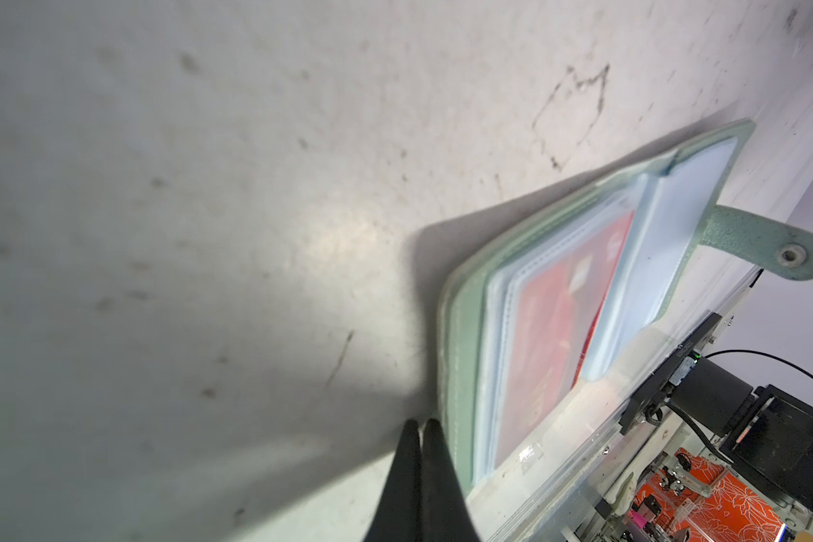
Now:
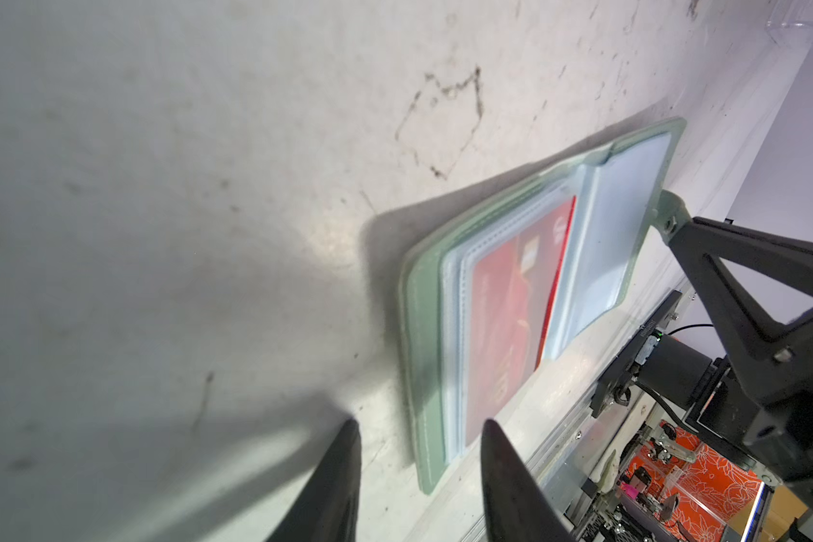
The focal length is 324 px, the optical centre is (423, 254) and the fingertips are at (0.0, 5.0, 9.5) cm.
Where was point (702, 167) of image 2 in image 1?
[763, 187]
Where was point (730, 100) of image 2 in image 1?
[802, 118]
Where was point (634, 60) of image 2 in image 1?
[732, 68]
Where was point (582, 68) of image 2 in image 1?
[688, 73]
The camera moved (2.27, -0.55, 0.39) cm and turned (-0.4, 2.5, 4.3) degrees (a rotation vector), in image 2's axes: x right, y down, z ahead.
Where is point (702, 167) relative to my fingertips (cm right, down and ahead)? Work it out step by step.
In image 1: (763, 187)
Lens distortion: small
With the camera's turn undone = (763, 187) rotated by (0.4, -2.5, -4.3) degrees = (729, 164)
Shift in x = 729 - 702 = 27 px
Pixels from centre = 729 - 423 = 306 px
Depth = (focal length * move right - pixels from centre * move ahead) / shift = (324 * 2.27 - 306 * 0.39) / 27 = (735.48 - 119.34) / 27 = 616.14 / 27 = 22.8 cm
Right of the camera ≈ 19.7 cm
Down from the camera ≈ -5.7 cm
From the fingertips = (right, down, depth) - fingertips = (19.7, -5.7, 22.8) - (0.0, 5.0, 9.5) = (19.7, -10.7, 13.3) cm
Would the fingertips close on that exact spot? no
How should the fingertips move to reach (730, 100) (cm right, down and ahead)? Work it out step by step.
In image 1: (802, 118)
Lens distortion: small
With the camera's turn undone = (802, 118) rotated by (0.4, -2.5, -4.3) degrees = (761, 95)
Shift in x = 761 - 730 = 31 px
Pixels from centre = 761 - 423 = 338 px
Depth = (focal length * move right - pixels from centre * move ahead) / shift = (324 * 2.27 - 338 * 0.39) / 31 = (735.48 - 131.82) / 31 = 603.66 / 31 = 19.5 cm
Right of the camera ≈ 18.6 cm
Down from the camera ≈ -8.7 cm
From the fingertips = (right, down, depth) - fingertips = (18.6, -8.7, 19.5) - (0.0, 5.0, 9.5) = (18.6, -13.7, 10.0) cm
Would the fingertips close on that exact spot? no
